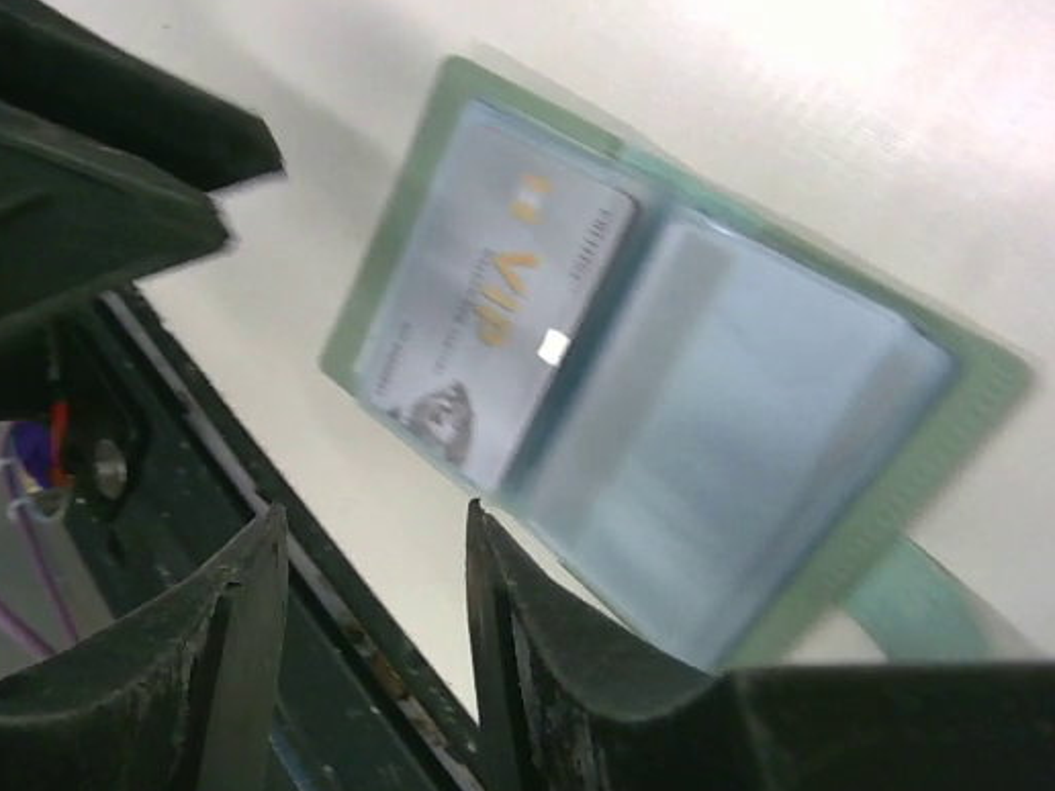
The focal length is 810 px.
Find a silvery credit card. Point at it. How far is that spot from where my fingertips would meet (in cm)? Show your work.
Where the fingertips would meet: at (375, 531), depth: about 14.9 cm
Silvery credit card: at (522, 221), depth: about 21.9 cm
Ahead = object depth - fingertip depth = 21.9 - 14.9 = 7.0 cm
Right of the fingertips: about 3.7 cm
Down from the fingertips: about -7.5 cm
Total distance = sqrt(ahead^2 + right^2 + down^2) = sqrt(7.0^2 + 3.7^2 + (-7.5)^2) = 10.9 cm
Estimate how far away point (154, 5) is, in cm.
34.5
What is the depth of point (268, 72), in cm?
29.6
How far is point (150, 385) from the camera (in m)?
0.381
